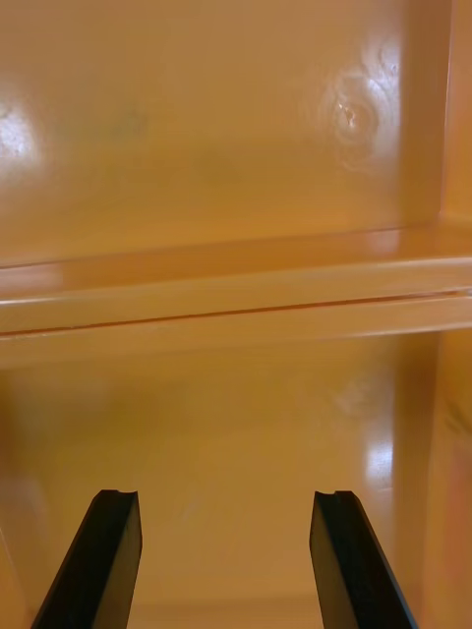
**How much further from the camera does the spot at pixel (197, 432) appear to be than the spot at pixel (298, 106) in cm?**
5.6

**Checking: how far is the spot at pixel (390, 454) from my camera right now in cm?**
25.7

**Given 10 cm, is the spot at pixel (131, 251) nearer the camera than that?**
no

